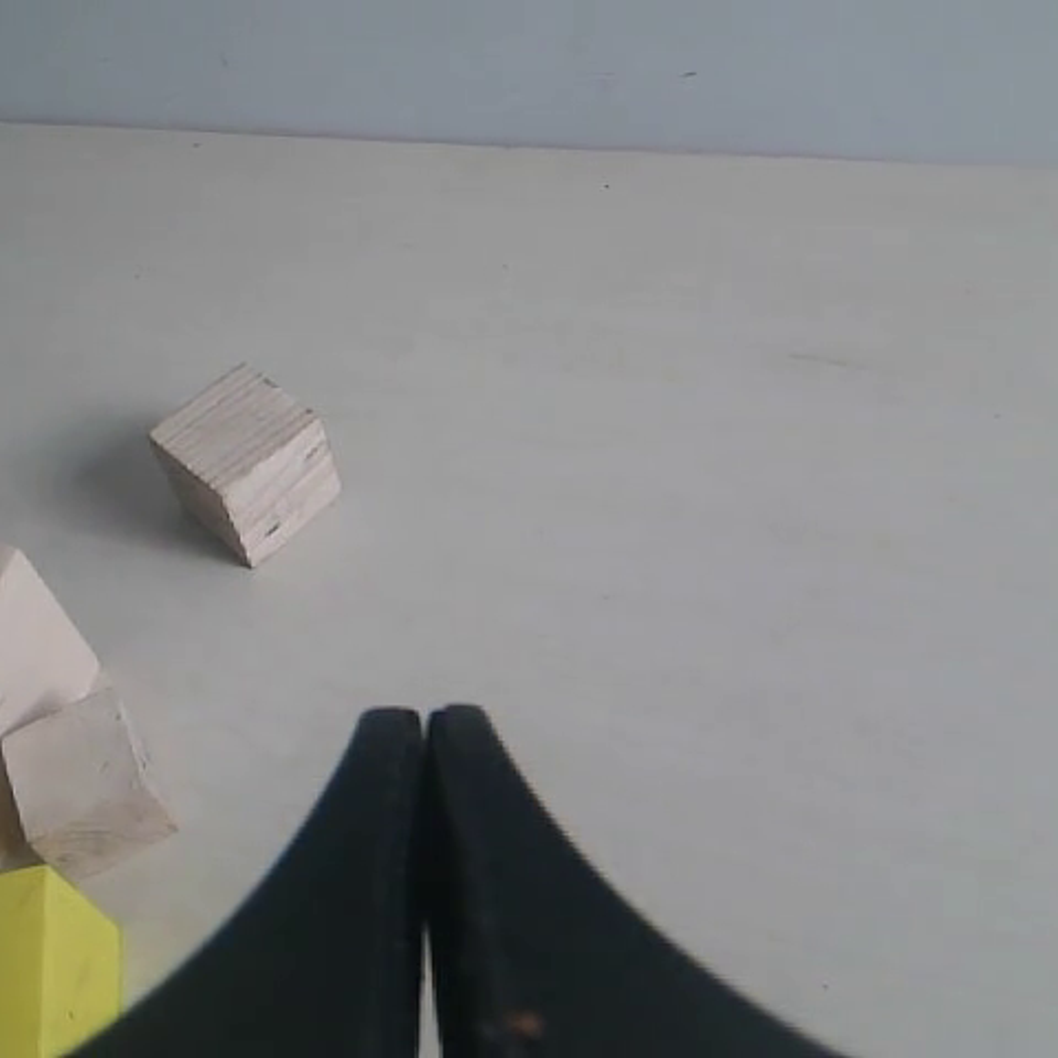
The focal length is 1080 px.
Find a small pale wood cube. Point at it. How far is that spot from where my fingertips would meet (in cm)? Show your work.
Where the fingertips would meet: at (425, 792), depth: about 12.0 cm
Small pale wood cube: at (245, 452), depth: about 40.9 cm
Ahead = object depth - fingertip depth = 40.9 - 12.0 = 28.9 cm
Right of the fingertips: about -6.4 cm
Down from the fingertips: about -4.7 cm
Distance = sqrt(ahead^2 + right^2 + down^2) = sqrt(28.9^2 + (-6.4)^2 + (-4.7)^2) = 30.0 cm
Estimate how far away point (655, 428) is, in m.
0.457
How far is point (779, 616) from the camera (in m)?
0.396
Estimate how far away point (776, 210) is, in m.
0.533
